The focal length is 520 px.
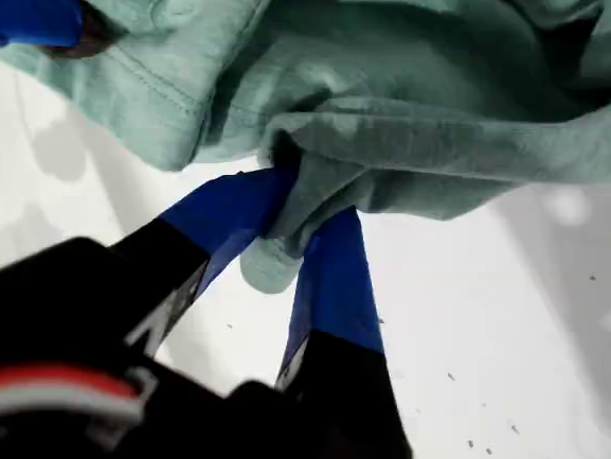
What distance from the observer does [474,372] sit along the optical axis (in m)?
0.26

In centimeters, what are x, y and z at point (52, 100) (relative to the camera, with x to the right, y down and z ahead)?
(-19.4, -9.9, 40.5)

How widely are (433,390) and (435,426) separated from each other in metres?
0.02

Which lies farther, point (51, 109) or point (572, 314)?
point (51, 109)

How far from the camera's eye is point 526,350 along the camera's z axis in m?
0.24

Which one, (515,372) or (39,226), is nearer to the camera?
(515,372)

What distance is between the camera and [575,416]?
0.23 meters

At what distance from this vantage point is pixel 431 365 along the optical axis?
10.74 inches

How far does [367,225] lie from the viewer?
0.870 ft

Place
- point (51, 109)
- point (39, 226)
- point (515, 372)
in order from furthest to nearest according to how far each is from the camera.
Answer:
point (39, 226), point (51, 109), point (515, 372)

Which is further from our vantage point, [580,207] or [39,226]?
[39,226]

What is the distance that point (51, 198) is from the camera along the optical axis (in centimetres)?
46.4

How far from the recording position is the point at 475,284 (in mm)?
241

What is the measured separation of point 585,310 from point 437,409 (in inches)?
3.99

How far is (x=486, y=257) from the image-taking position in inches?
9.19

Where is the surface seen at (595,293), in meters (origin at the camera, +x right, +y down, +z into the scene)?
(0.118, 0.026, 0.211)

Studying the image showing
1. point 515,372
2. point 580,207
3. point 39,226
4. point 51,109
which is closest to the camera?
point 580,207

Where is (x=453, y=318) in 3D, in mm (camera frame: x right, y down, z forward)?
(73, 44, 255)

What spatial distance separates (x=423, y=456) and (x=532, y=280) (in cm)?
13.5

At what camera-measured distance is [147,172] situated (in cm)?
36.6

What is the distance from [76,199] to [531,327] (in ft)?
1.19

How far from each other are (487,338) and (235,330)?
184 mm

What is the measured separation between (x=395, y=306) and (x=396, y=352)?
0.095 feet
